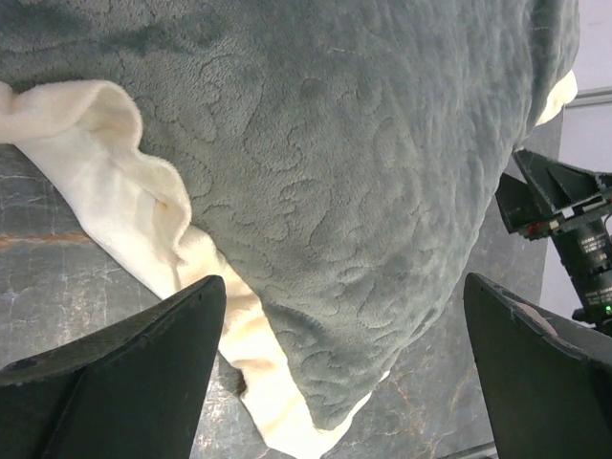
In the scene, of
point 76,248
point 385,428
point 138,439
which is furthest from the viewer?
point 385,428

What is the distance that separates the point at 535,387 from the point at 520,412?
12 mm

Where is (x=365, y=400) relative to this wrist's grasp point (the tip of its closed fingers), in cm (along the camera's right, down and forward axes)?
(4.3, 14.1, 23.3)

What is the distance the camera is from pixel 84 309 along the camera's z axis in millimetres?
223

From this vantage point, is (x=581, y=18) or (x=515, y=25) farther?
(x=581, y=18)

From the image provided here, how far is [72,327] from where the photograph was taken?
8.64 inches

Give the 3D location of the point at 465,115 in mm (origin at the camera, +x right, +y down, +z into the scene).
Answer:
(125, -89, 312)

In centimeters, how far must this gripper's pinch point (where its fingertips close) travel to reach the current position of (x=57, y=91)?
13.4

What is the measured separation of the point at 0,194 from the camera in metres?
0.197

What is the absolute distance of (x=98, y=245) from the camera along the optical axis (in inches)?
8.84

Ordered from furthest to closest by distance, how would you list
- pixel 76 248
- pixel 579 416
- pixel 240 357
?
1. pixel 240 357
2. pixel 76 248
3. pixel 579 416

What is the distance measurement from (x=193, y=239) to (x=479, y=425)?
568 millimetres

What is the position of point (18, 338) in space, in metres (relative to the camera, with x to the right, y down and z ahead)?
(-0.133, 0.050, 0.205)

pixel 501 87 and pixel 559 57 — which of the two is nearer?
pixel 501 87

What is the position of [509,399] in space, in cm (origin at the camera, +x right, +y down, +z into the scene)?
(5.2, 4.4, 10.1)

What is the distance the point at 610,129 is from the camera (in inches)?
31.75

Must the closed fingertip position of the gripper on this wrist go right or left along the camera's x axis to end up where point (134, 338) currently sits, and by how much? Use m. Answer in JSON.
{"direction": "left", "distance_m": 0.049}

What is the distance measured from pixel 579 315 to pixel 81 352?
1.682 ft

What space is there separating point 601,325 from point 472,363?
18.7 centimetres

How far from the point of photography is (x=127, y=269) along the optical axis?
0.229m

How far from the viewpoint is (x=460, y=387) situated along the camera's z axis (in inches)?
21.25

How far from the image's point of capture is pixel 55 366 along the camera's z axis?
75 millimetres

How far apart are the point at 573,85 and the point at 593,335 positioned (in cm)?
58.6

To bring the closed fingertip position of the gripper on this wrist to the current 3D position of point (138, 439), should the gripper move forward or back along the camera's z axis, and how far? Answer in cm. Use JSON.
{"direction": "back", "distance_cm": 5.8}

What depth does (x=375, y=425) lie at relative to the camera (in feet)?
1.330

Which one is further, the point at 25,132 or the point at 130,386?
the point at 25,132

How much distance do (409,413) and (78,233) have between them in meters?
0.384
